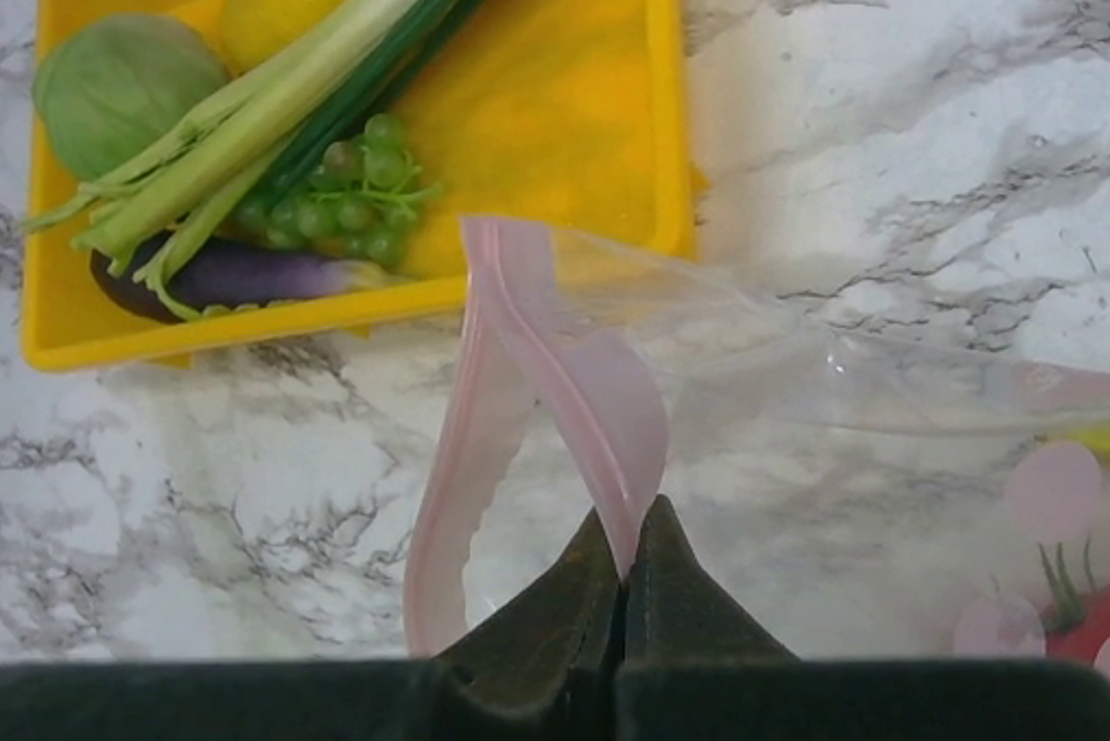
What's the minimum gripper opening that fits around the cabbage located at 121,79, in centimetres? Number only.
6.3
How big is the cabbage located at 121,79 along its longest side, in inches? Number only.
3.5
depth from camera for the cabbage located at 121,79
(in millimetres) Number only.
412
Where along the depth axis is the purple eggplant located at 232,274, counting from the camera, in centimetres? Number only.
42.2
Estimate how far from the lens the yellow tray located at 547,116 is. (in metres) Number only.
0.418
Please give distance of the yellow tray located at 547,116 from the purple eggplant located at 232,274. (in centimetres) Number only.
17.4
